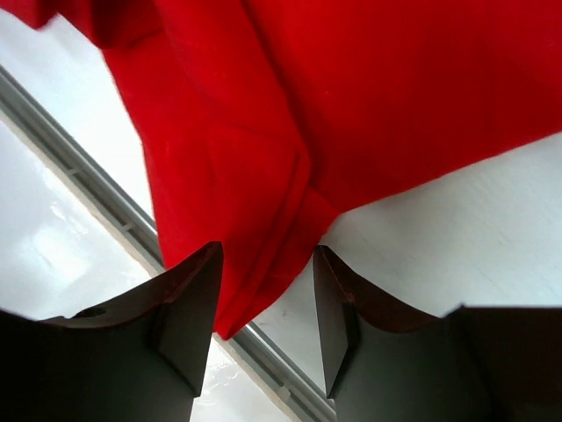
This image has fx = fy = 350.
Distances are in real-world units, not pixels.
### how far is it the spot at pixel (494, 55) to the spot at pixel (365, 66)
Going straight from the spot at pixel (494, 55) to the spot at pixel (365, 66) covers 1.4 inches.

### how far past the spot at pixel (365, 66) is the spot at pixel (448, 287), depth-wise
Behind the spot at pixel (365, 66), at a greater camera distance, sits the spot at pixel (448, 287), by 0.9 inches.

### Say whether the spot at pixel (494, 55) sits closer to the lens than the spot at pixel (473, 213) does. (Y/N)
Y

